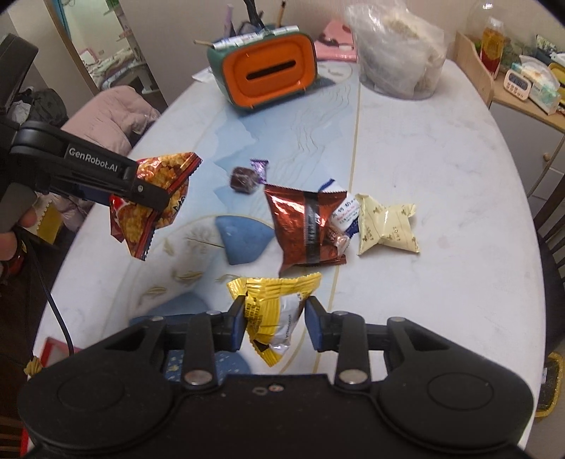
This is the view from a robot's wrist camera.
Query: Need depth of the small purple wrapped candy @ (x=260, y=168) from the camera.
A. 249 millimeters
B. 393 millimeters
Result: B. 393 millimeters
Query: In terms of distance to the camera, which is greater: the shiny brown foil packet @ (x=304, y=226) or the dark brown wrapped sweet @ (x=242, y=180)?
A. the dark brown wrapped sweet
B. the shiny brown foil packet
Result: A. the dark brown wrapped sweet
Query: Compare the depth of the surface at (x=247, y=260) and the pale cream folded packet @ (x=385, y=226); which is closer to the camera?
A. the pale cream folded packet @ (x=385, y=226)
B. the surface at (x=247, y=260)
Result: A. the pale cream folded packet @ (x=385, y=226)
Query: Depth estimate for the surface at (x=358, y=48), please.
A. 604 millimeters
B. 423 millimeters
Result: B. 423 millimeters
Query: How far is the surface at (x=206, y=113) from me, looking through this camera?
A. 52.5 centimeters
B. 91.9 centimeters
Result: A. 52.5 centimeters
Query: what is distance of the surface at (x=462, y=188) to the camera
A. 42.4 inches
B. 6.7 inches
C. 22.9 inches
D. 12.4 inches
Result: D. 12.4 inches
